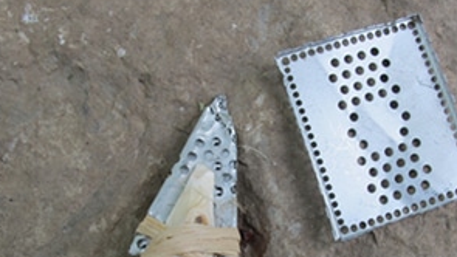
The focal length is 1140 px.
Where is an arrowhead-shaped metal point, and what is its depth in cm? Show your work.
Pixel: (213, 157)
Edge pixels: (137, 254), (225, 98)
Apparent size = √((225 − 137)² + (254 − 98)²) = 179 px
True size ≈ 7.4 cm
Depth = focal length × true size / apparent size = 1140 × 7.4 / 179 = 47.1 cm
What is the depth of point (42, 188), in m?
0.473
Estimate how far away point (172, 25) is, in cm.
48.6
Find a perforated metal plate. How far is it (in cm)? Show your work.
Pixel: (380, 126)
Edge pixels: (338, 36), (419, 211)
Apparent size = √((419 − 338)² + (211 − 36)²) = 193 px
True size ≈ 8.0 cm
Depth = focal length × true size / apparent size = 1140 × 8.0 / 193 = 47.3 cm
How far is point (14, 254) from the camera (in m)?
0.468
